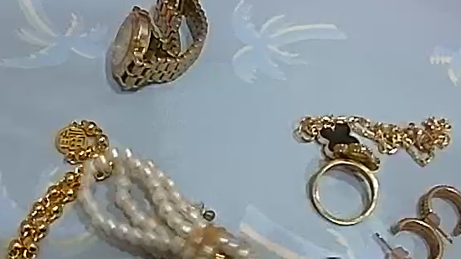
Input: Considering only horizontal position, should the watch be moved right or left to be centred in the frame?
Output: Right.
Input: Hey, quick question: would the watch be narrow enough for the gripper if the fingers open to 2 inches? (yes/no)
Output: Yes.
